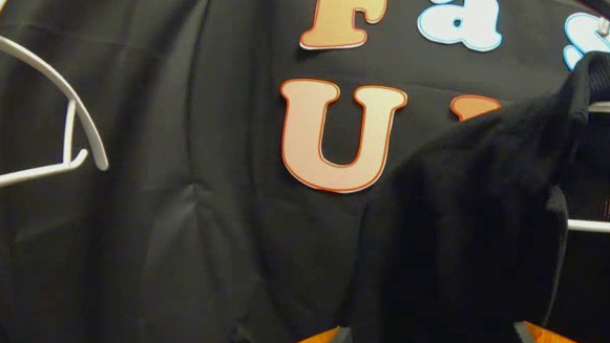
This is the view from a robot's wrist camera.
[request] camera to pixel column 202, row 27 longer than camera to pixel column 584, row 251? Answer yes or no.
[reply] Yes.
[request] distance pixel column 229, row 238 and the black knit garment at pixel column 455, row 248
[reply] 78.2 cm.
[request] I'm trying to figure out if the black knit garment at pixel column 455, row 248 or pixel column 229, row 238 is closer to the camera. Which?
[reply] The black knit garment at pixel column 455, row 248.
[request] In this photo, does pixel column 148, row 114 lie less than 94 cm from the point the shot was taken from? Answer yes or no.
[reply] Yes.
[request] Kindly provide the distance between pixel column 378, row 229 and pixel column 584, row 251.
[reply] 15.4 cm.
